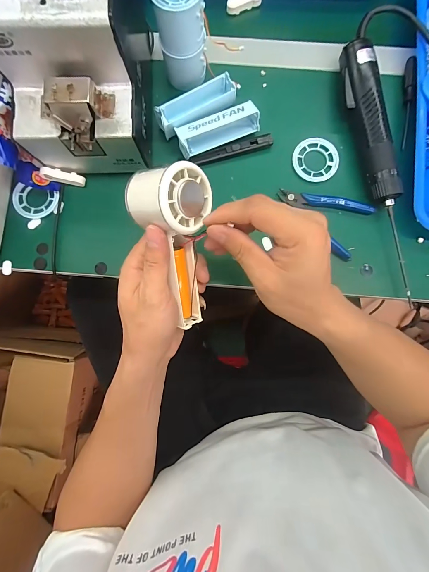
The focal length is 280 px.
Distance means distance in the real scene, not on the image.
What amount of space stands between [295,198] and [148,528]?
15.31 inches

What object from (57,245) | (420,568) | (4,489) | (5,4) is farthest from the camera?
(4,489)

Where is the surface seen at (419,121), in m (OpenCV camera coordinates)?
(0.250, -0.200, 0.340)

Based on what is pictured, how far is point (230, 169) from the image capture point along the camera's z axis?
0.365m

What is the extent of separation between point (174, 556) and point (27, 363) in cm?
69.3

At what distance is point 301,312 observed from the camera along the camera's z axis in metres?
0.243

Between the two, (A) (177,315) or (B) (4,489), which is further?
(B) (4,489)

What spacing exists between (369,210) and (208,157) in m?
0.212

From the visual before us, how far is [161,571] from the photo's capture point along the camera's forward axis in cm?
22.0

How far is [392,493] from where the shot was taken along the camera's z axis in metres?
0.226

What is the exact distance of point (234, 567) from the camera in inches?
8.19

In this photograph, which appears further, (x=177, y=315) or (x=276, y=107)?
(x=276, y=107)

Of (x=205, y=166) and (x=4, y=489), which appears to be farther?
(x=4, y=489)

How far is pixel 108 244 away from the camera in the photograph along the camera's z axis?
39.1cm

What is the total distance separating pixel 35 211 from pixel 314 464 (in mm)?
440

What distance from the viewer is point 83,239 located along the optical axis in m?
0.373

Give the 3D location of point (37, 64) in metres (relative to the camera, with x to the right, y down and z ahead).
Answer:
(-0.167, -0.210, 0.264)

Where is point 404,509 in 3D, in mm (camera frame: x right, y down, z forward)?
(142, 168, 210)

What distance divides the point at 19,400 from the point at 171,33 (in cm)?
85.2

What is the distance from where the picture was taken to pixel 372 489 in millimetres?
237

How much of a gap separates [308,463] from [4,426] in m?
0.801

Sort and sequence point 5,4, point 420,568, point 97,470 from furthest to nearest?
point 97,470, point 5,4, point 420,568

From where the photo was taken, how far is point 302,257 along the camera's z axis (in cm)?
21.2
